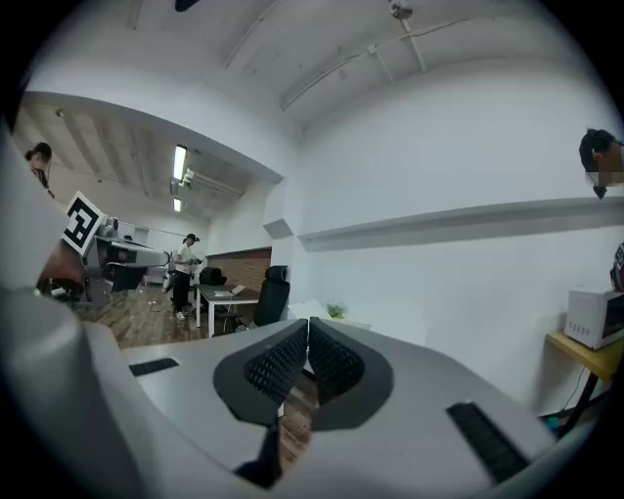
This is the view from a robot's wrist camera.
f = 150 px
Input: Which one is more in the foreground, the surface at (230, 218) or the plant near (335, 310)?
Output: the plant near (335, 310)
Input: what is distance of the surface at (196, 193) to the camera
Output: 3420 mm
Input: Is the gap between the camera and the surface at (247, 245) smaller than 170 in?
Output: yes
